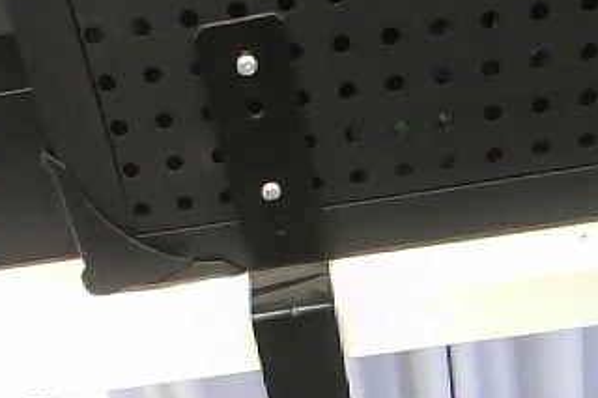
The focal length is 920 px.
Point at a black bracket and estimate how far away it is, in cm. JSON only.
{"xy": [243, 53], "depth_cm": 30.7}
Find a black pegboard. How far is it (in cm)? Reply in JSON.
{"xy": [484, 38], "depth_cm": 30.7}
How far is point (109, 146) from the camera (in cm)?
32.8
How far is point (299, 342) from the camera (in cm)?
33.3
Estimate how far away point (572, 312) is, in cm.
33.3
